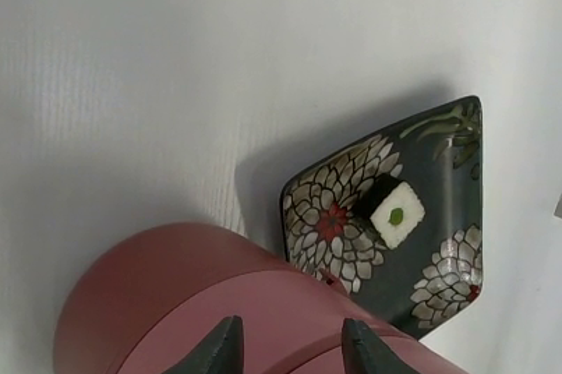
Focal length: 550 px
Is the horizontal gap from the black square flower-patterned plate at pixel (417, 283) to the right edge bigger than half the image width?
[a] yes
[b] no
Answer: b
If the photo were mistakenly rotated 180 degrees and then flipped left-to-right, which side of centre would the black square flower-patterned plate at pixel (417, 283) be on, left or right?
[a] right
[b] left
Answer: a
